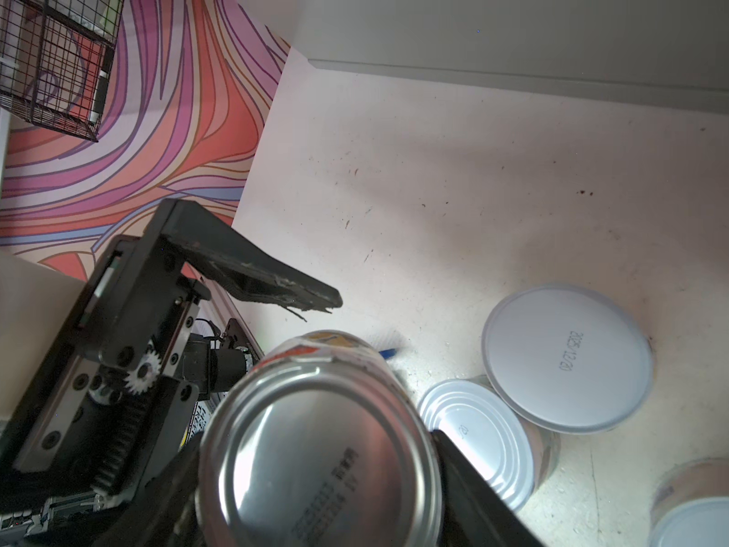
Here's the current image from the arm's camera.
- Tell which is farther away: the surface at (48, 183) or the surface at (260, 415).
- Comparing how far the surface at (48, 183) and the surface at (260, 415) are from the camera, the farther is the surface at (48, 183).
- Camera-to-surface at (640, 353) range? Roughly is fine.
- The camera's distance to the surface at (640, 353) comes out to 0.17 m.
- At what distance from the camera does the surface at (107, 183) appear? Roughly is fine.
- The surface at (107, 183) appears at a camera distance of 0.50 m.
